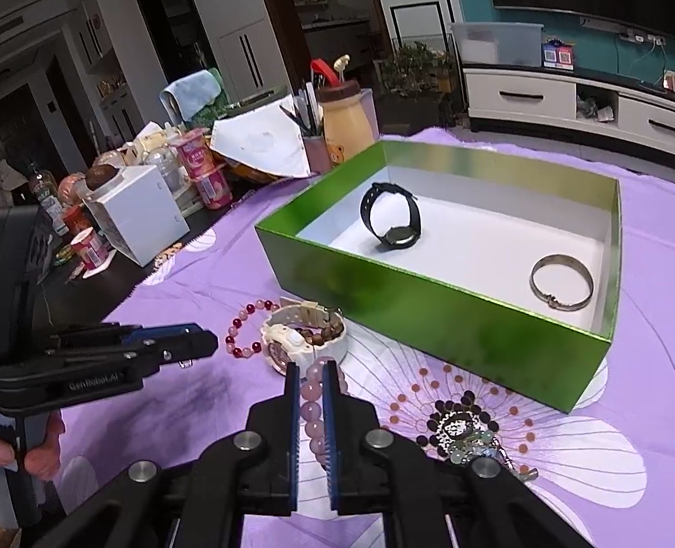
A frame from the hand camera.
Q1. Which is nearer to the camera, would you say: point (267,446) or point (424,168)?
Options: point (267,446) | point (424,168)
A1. point (267,446)

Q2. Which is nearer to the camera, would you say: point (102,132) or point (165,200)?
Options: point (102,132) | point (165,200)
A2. point (165,200)

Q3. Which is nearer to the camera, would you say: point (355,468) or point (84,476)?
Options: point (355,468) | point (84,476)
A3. point (355,468)

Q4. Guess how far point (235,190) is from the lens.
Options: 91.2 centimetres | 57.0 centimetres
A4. 57.0 centimetres

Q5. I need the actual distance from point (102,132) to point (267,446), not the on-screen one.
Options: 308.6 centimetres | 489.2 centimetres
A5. 489.2 centimetres

